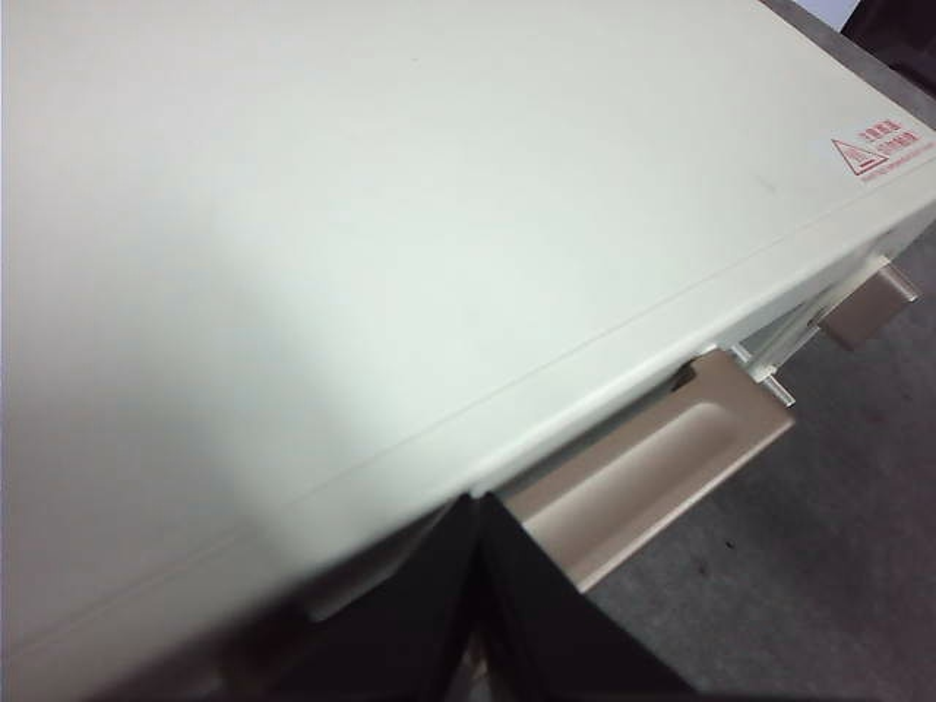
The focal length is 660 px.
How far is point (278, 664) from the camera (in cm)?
11.0
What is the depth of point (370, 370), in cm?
13.0
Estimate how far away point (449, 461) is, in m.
0.122
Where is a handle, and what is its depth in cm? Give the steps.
Position in the image: (609, 497)
Edges: (622, 426), (687, 507)
Size in pixels = √((687 - 622)² + (507 - 426)²) = 104 px
Actual size ≈ 2.2 cm
Depth = focal length × actual size / size in pixels = 660 × 2.2 / 104 = 14.0 cm
